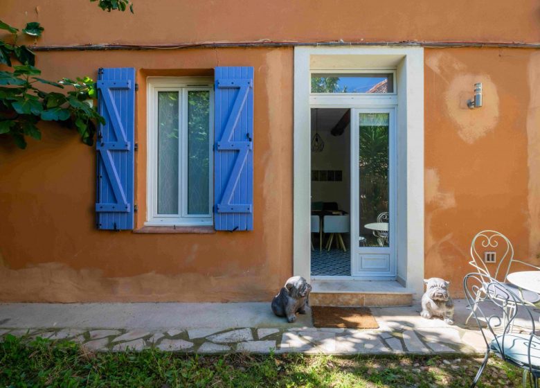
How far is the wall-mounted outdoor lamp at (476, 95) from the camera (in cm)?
358.6
